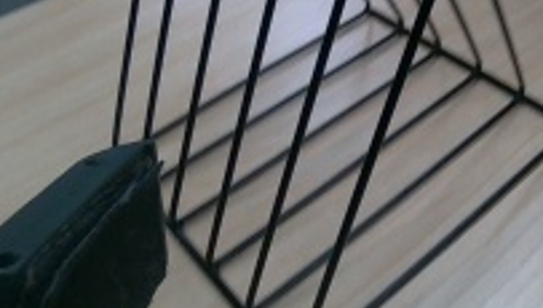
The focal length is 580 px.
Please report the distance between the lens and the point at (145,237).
About 8.6 cm from the camera.
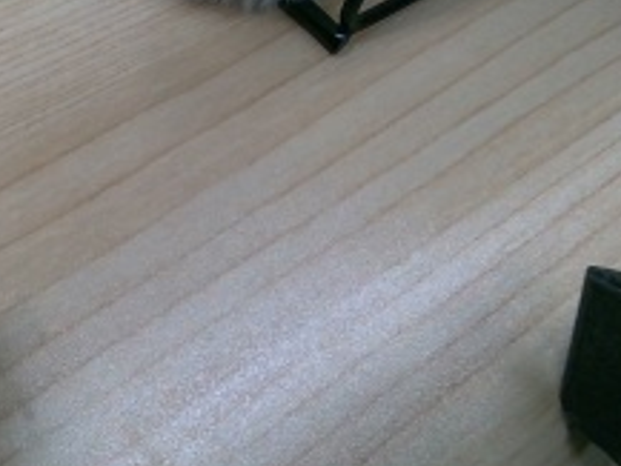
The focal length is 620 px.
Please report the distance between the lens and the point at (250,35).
About 13.4 cm from the camera.
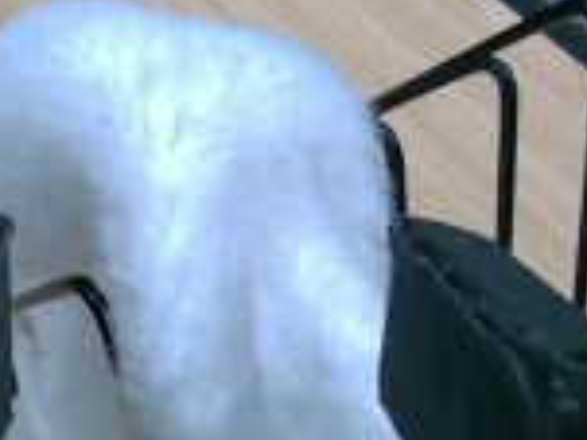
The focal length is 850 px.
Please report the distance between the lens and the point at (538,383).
About 7.6 cm from the camera.
